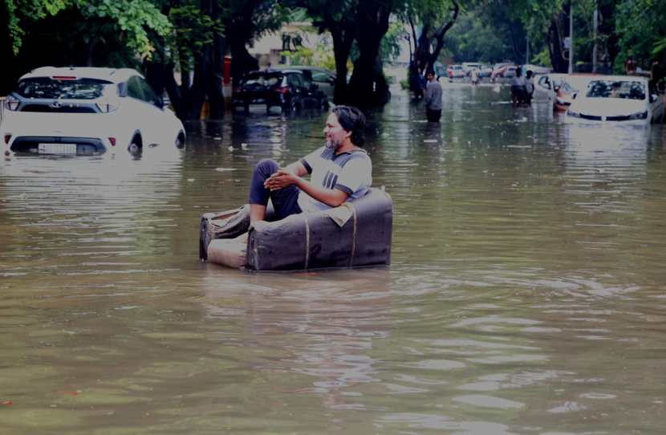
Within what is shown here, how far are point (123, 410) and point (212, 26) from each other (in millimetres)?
26778

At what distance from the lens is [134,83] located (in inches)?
797

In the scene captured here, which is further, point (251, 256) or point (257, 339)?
point (251, 256)

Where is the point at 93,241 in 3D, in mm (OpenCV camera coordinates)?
(-1885, 193, 10367)

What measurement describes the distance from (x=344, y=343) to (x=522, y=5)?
4923 cm

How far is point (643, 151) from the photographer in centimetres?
2241

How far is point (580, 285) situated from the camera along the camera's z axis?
336 inches

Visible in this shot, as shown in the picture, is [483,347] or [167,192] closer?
[483,347]

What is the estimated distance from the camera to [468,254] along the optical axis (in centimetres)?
990

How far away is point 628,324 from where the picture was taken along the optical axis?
722 cm

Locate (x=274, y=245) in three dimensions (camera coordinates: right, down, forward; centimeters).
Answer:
(-39, 19, 881)

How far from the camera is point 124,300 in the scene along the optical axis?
7777 millimetres

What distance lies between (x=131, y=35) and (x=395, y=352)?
18585mm

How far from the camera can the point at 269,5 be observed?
55094mm

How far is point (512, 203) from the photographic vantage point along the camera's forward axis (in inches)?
539

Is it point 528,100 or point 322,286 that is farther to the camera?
point 528,100

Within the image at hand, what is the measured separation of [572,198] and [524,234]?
324 cm

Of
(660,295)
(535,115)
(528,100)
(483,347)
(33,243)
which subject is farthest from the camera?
(528,100)

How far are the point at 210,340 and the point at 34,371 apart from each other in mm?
1003

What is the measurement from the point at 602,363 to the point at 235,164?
13.1 metres

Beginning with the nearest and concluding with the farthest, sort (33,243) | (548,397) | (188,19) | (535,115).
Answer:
(548,397)
(33,243)
(188,19)
(535,115)

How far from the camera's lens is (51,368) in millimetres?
5992

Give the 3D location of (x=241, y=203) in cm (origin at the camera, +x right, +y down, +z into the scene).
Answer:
(-95, -15, 1362)
